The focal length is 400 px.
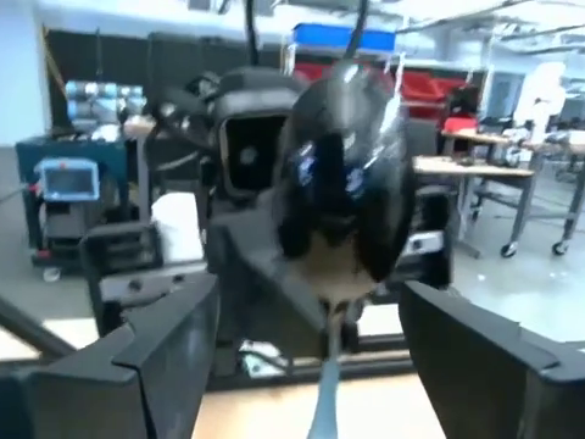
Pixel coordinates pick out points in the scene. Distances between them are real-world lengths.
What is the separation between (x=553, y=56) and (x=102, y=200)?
5.565m

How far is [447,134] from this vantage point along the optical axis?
3772 mm

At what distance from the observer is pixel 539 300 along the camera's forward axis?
266.0 cm

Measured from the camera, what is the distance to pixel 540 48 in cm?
507.1

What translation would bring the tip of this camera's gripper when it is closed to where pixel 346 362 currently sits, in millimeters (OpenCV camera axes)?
(69, 181, 442)

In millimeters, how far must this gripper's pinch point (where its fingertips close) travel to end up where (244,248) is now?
66

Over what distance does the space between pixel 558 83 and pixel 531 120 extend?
307 mm

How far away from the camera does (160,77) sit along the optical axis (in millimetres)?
3629

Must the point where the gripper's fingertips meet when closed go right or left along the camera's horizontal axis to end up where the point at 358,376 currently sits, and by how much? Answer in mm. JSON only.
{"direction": "right", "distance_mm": 85}

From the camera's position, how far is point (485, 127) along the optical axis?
12.171 ft

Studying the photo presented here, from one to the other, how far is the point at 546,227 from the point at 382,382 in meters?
4.545

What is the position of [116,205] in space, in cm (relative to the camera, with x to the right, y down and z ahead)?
(-116.8, -9.3, 255.8)

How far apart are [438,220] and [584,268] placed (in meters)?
3.825

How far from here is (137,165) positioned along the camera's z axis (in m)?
2.419

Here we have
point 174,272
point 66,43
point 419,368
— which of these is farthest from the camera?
point 66,43

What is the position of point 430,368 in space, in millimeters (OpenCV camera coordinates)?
(31, 33, 89)

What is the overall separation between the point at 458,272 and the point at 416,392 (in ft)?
8.881

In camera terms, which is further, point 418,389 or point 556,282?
point 556,282

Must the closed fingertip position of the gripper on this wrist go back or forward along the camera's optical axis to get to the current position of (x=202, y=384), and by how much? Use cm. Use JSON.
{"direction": "back", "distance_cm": 2.1}

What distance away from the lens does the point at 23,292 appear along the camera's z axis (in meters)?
2.186

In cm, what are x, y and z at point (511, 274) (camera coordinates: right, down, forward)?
(165.7, 42.2, 304.4)

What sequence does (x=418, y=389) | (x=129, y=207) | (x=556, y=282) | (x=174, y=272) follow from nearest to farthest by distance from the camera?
(x=174, y=272), (x=418, y=389), (x=129, y=207), (x=556, y=282)

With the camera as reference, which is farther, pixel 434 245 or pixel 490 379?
pixel 434 245

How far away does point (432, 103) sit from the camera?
3822mm

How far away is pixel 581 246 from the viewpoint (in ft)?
12.370

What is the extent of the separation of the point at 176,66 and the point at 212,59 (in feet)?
1.138
